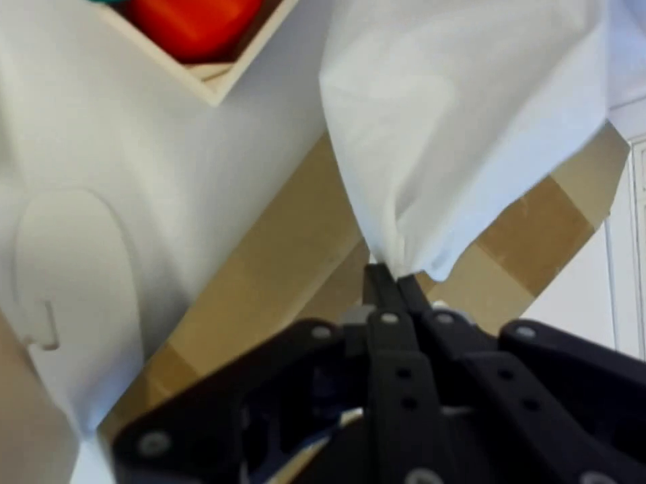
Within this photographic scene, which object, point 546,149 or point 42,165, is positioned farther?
point 42,165

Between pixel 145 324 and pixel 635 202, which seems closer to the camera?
pixel 145 324

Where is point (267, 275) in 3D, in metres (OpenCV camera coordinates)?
(-0.027, 0.016, 0.234)

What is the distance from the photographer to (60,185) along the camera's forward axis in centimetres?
24.5

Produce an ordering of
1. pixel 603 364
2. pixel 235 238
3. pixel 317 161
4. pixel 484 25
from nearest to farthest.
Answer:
pixel 603 364
pixel 484 25
pixel 317 161
pixel 235 238

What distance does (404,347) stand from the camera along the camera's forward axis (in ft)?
0.379

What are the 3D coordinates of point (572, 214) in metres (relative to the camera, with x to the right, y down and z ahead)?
(0.129, -0.014, 0.263)

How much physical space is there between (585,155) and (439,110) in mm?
143

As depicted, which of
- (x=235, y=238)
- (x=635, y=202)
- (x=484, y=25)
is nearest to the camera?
(x=484, y=25)

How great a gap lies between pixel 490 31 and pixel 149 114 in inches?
6.49

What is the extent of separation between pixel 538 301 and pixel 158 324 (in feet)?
0.817

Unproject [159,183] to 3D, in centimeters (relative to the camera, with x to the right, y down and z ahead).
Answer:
(-8.6, -3.1, 25.6)

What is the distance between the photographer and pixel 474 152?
15.5 centimetres

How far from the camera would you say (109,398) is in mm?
281

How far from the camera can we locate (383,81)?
6.29 inches

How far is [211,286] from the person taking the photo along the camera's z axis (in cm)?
24.1

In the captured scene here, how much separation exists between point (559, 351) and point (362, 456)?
5.7 cm

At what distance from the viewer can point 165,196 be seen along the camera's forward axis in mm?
258

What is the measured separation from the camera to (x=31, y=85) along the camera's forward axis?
0.229m

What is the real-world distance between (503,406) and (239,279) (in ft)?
0.540

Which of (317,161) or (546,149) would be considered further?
(317,161)

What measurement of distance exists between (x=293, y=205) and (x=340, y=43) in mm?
87

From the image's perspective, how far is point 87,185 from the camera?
248 mm
